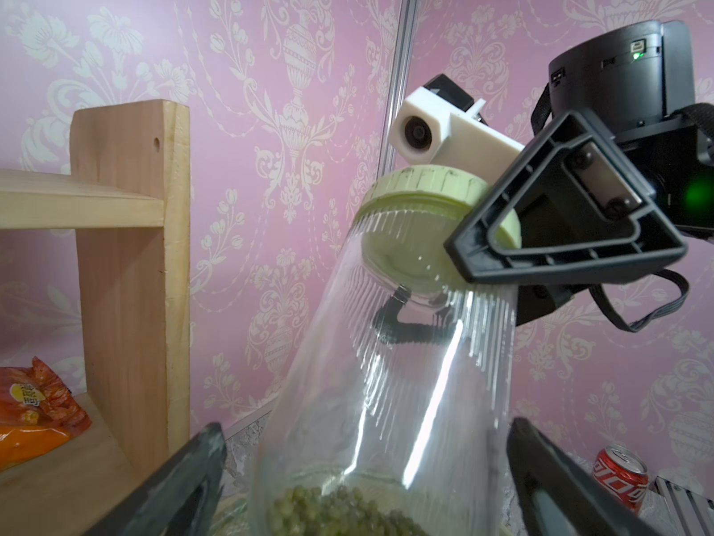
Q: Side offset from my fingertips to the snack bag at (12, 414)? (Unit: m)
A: 0.284 m to the left or so.
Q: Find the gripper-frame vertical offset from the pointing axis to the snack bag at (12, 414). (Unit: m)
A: It's 0.121 m down in the gripper's frame.
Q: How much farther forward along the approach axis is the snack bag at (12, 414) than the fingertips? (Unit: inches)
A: I'd say 4.0 in.
